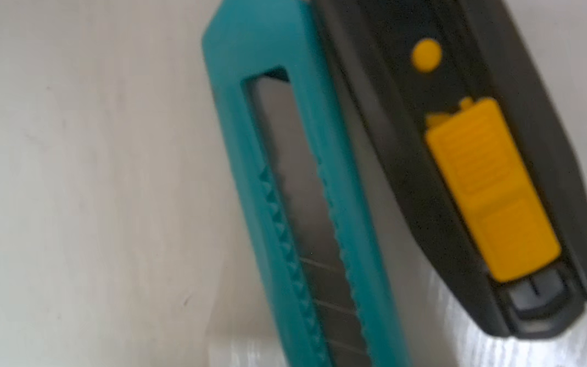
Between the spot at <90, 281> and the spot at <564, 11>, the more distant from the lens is the spot at <90, 281>.
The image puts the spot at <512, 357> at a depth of 8.5 centimeters.
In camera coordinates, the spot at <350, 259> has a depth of 7.7 centimeters.
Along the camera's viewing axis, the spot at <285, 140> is 8.4 centimeters out.
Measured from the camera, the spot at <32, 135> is 9.4 centimeters away.
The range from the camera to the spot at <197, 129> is 8.7 centimeters.
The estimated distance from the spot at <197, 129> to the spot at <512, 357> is 9.1 centimeters.
